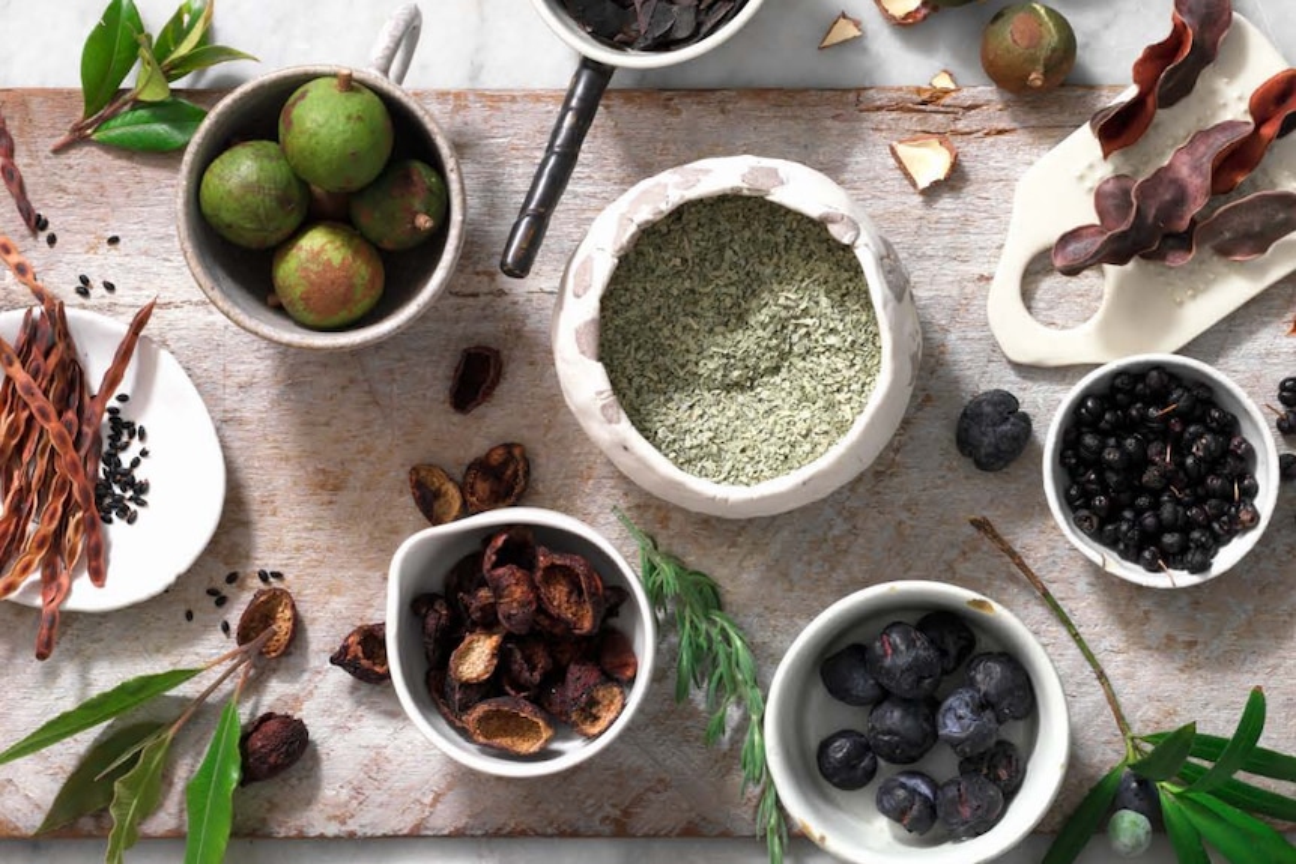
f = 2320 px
Do you know how wide the bowl of dark blue berry near x=1161, y=469 is? -> about 2.5 in
How wide does the hand have to open to take the green fruit with brown spot near x=336, y=132? -> about 1.2 in
How wide does the glazed ceramic bowl near x=621, y=241 measure? -> about 3.9 in
6.4 in of clearance, enough for the bowl of green powder near x=735, y=337? -> yes
Teleop here, how wide is the small white dish near x=1227, y=403 so I can set the jaws? -> about 2.6 in
Estimate how far from the lens the glazed ceramic bowl near x=621, y=241 is. -> about 24.6 in
Camera distance of the dried brown fruit piece near x=508, y=725? -> about 25.2 in
I'd like the distance from the camera to the green fruit with brown spot near x=336, y=132. -> about 24.1 in
